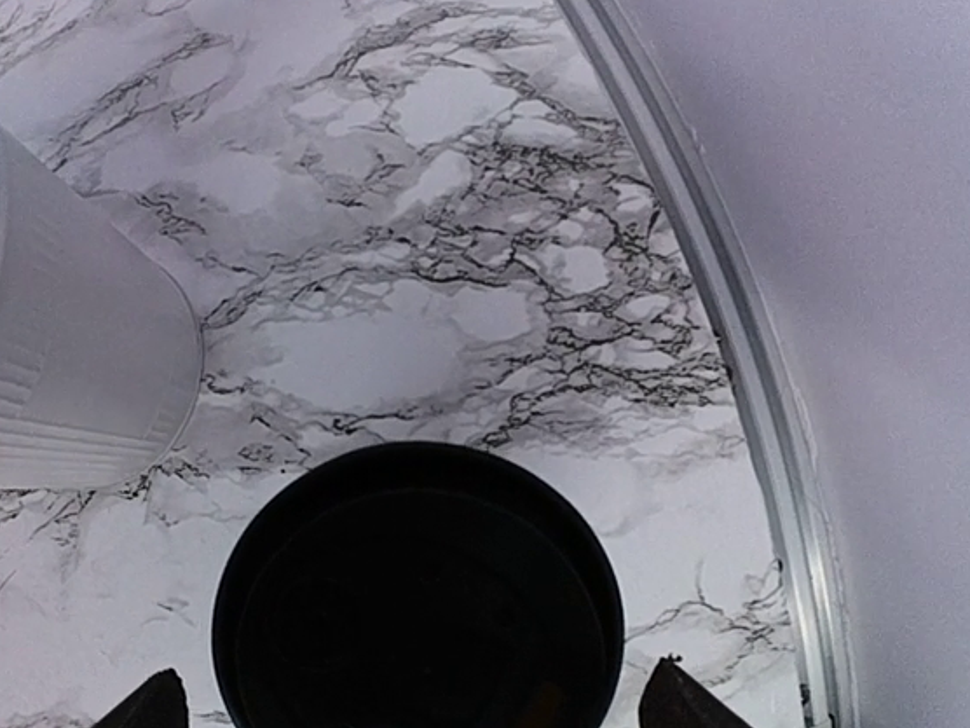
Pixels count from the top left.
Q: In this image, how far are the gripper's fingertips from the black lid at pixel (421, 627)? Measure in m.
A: 0.018
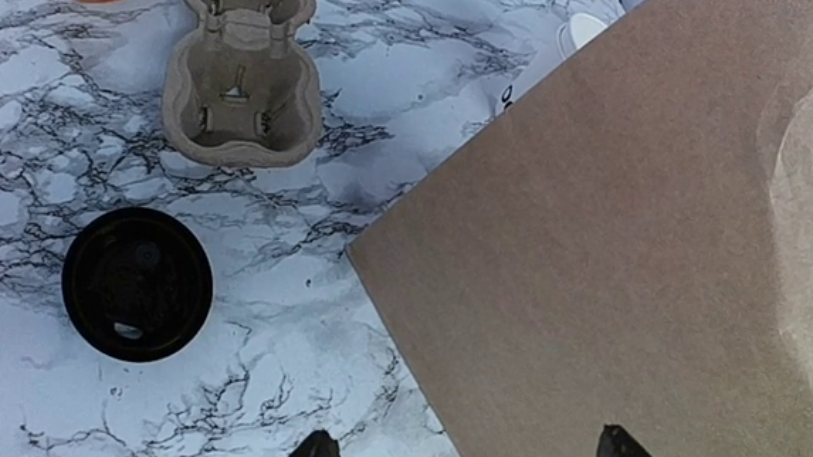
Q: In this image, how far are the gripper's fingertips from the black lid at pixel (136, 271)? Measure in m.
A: 0.240
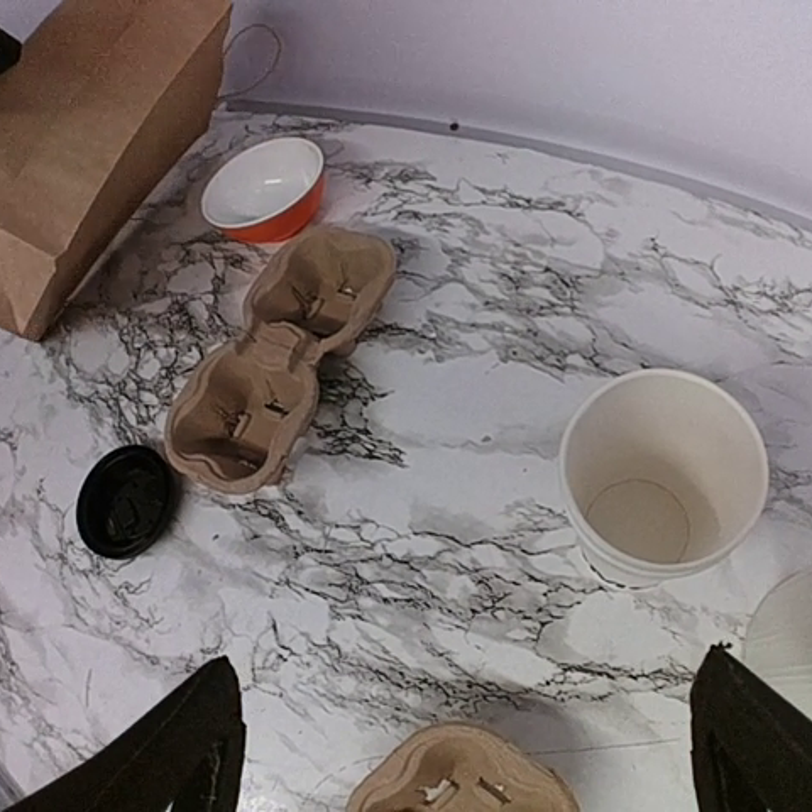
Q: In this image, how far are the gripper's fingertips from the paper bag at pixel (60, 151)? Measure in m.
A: 0.422
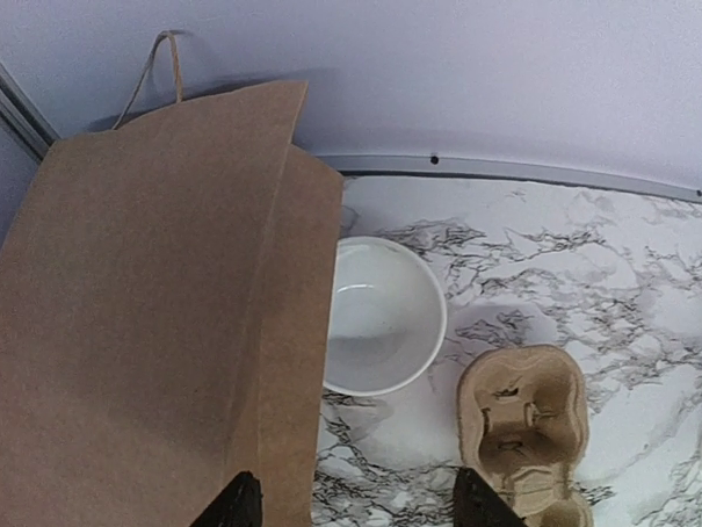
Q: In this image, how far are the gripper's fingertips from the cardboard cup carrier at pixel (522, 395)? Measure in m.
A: 0.249
